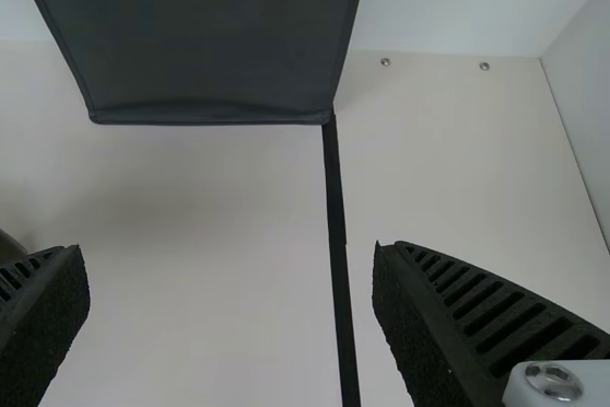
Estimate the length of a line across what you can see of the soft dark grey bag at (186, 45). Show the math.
Actual size ≈ 28.9 cm
Endpoints: (59, 45), (347, 45)
Size in pixels = 347 - 59 = 288 px
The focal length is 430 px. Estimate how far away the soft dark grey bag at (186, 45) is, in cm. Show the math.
Distance from the camera = focal length · actual size / size in pixels = 430 · 28.9 / 288 = 43.1 cm
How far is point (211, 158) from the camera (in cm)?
51.1
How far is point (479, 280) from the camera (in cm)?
9.1
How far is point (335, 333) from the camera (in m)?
0.431
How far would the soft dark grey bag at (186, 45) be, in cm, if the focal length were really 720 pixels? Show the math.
Distance from the camera = focal length · actual size / size in pixels = 720 · 28.9 / 288 = 72.2 cm
